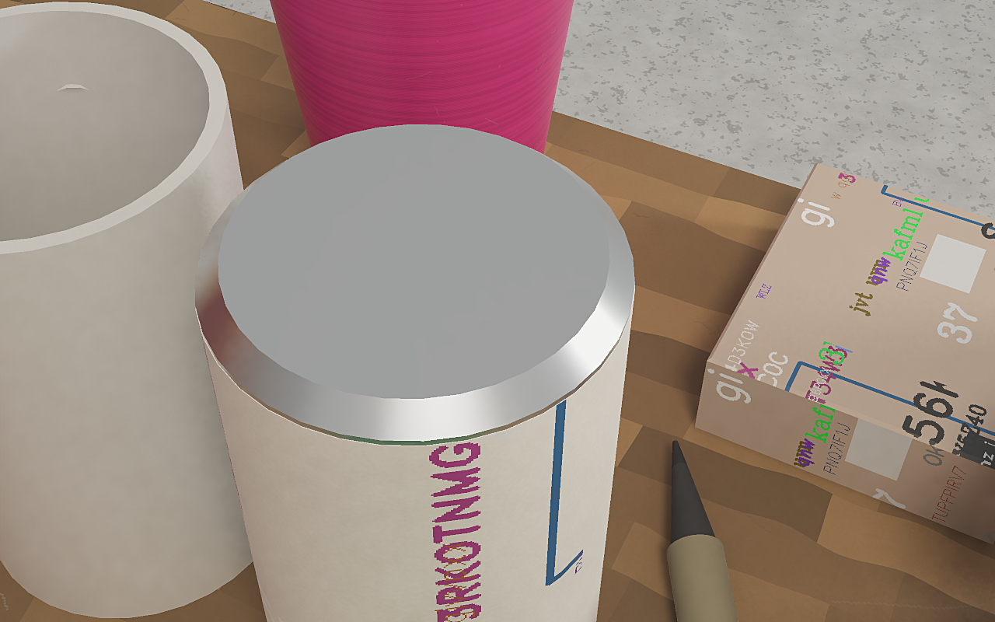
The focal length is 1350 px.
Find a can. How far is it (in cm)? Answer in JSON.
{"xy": [420, 377], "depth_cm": 18.3}
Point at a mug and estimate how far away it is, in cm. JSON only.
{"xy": [110, 312], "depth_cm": 23.0}
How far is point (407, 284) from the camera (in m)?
0.195
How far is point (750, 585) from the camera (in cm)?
30.2
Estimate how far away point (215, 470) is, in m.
0.275
